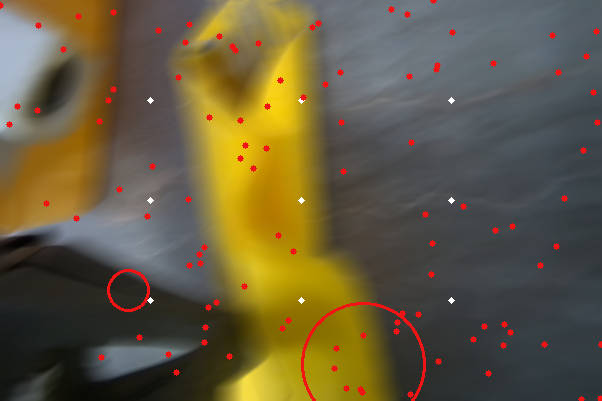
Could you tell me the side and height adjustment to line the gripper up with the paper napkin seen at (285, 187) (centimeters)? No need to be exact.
0 centimeters to the right / 4 centimeters up
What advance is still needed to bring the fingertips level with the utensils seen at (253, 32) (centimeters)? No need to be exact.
6 centimeters
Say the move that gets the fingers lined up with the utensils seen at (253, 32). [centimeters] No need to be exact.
1 centimeter to the left / 8 centimeters up
